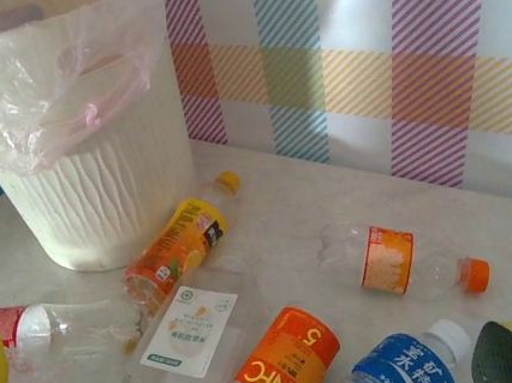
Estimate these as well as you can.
A list of the two items meant to run from right to left was accidentally written left to right. Which item heads that mistaken list, the yellow-capped bottle @ (176, 244) or the NFC bottle @ (289, 361)? Answer: the yellow-capped bottle
Numbering the items starting from the image's right edge, which gets number 1, the NFC bottle @ (289, 361) or the orange-capped bottle @ (388, 258)? Answer: the orange-capped bottle
Moving the center of a region of interest from the blue-label bottle @ (409, 382) over to the yellow-capped bottle @ (176, 244), is the horizontal move to the left or right? Answer: left
If a ripple spread out evenly in all directions from the camera, which object would it pass second, the yellow-capped bottle @ (176, 244) or the blue-label bottle @ (409, 382)? Answer: the yellow-capped bottle
